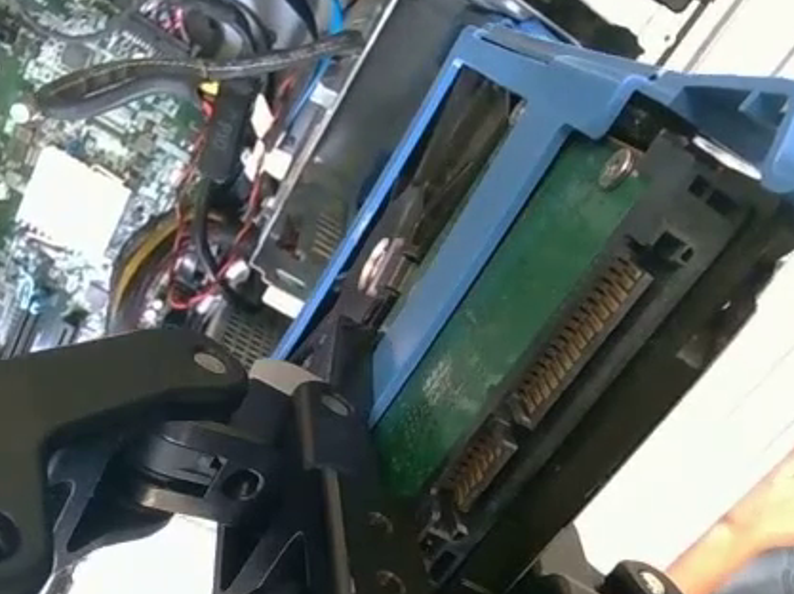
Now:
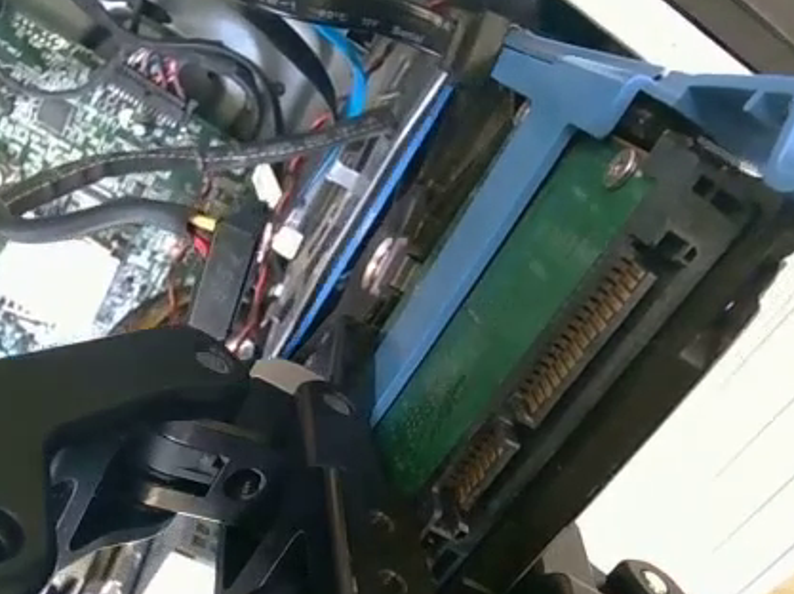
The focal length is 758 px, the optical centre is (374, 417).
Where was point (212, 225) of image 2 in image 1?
[213, 91]
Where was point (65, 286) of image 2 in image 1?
[83, 214]
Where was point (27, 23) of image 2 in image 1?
out of view
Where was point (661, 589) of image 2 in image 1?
on the gripper
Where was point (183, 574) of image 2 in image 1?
hidden
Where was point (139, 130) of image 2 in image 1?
hidden
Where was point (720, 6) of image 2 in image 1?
out of view
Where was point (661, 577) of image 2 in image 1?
on the gripper
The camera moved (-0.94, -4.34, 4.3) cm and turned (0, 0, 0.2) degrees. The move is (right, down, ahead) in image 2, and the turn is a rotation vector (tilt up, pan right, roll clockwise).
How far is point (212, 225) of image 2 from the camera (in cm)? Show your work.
Match in image 1: (213, 91)
Lens distortion: small
Without the rotation = (213, 91) rotated by (0, 0, -0.2) degrees = (212, 92)
Disparity in y = 92 − 225 = -133 px
Pixels from centre = 92 − 417 = -325 px
Depth = (focal length × move down − pixels from centre × move ahead) ÷ disparity = (758 × (-4.34) − (-325) × 4.3) ÷ (-133) = (-3289.72 − (-1397.5)) ÷ (-133) = -1892.22 ÷ (-133) = 14.2 cm
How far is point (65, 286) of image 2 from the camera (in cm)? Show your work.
Match in image 1: (83, 214)
Lens distortion: small
Without the rotation = (83, 214) rotated by (0, 0, -0.2) degrees = (82, 215)
Disparity in y = 215 − 286 = -71 px
Pixels from centre = 215 − 417 = -202 px
Depth = (focal length × move down − pixels from centre × move ahead) ÷ disparity = (758 × (-4.34) − (-202) × 4.3) ÷ (-71) = (-3289.72 − (-868.6)) ÷ (-71) = -2421.12 ÷ (-71) = 34.1 cm
